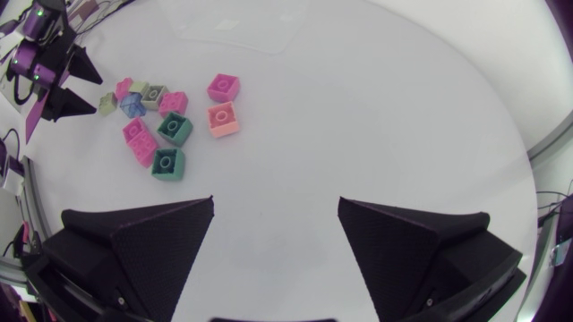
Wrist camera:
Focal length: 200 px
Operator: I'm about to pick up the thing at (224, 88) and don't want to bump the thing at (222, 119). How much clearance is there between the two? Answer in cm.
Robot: 1.2
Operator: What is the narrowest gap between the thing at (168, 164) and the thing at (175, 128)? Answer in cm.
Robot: 0.9
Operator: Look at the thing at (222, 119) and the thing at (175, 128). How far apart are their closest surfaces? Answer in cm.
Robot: 2.3
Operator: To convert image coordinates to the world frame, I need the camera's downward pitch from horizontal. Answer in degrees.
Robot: 67
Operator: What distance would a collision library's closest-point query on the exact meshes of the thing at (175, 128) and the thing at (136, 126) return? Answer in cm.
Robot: 1.9
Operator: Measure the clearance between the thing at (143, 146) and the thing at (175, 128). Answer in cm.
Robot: 0.9
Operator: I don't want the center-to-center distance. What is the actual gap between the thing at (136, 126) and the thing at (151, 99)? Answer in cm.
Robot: 2.3
